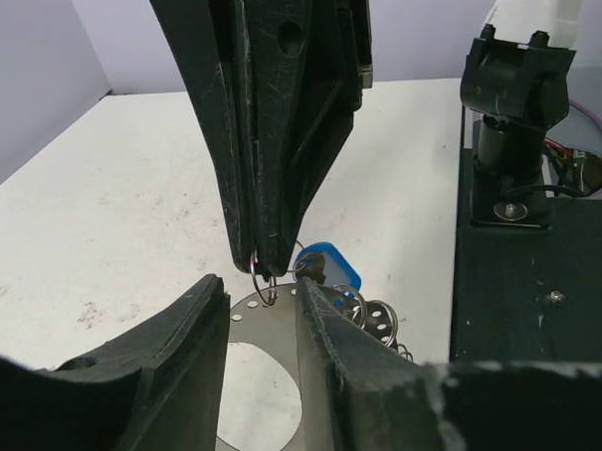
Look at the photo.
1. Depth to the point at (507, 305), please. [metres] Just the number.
0.371
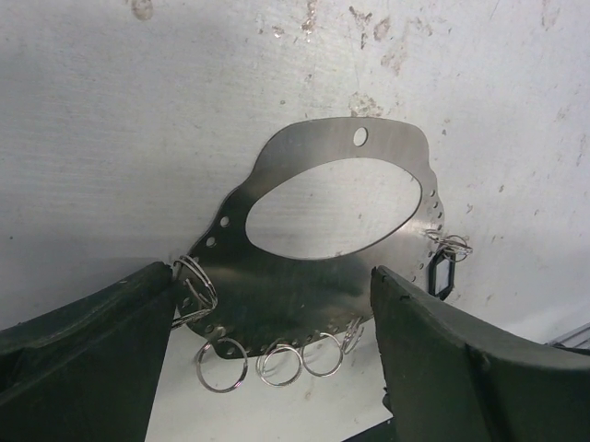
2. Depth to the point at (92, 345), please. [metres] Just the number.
0.085
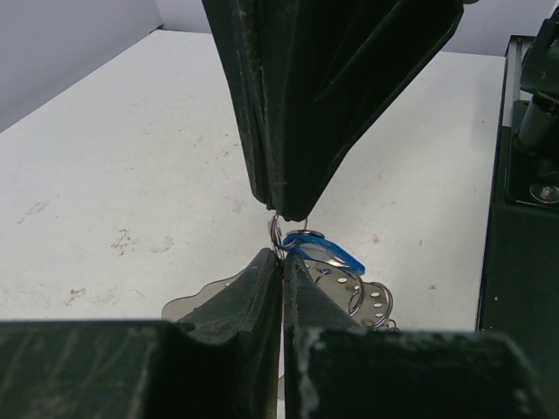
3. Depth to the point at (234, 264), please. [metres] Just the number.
0.371
